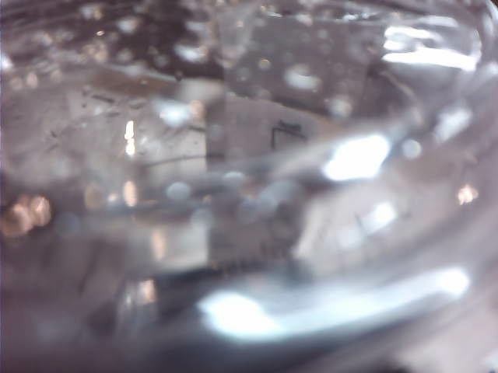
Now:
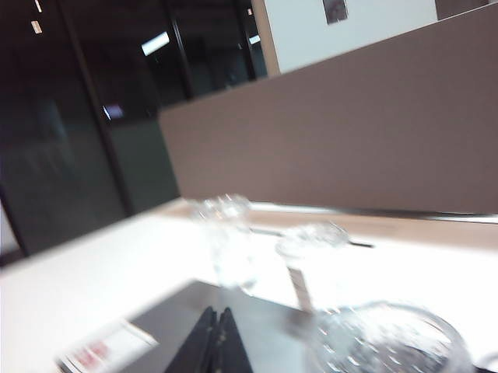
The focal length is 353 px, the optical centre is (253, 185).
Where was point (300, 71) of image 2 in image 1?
out of view
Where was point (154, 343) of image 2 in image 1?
out of view
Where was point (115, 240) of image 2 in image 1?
out of view
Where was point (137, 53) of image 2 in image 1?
out of view
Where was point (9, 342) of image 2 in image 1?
out of view
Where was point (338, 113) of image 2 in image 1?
out of view
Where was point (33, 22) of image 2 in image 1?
out of view
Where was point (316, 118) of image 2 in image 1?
out of view
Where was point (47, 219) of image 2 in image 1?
out of view
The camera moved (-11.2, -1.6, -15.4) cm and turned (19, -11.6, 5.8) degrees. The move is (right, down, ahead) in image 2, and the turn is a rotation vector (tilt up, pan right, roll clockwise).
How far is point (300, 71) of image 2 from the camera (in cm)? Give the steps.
In image 1: out of view, so can't triangulate
Depth by eye ≈ 71.3 cm
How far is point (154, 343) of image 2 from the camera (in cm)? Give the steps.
In image 1: out of view, so can't triangulate
Depth by eye ≈ 45.2 cm
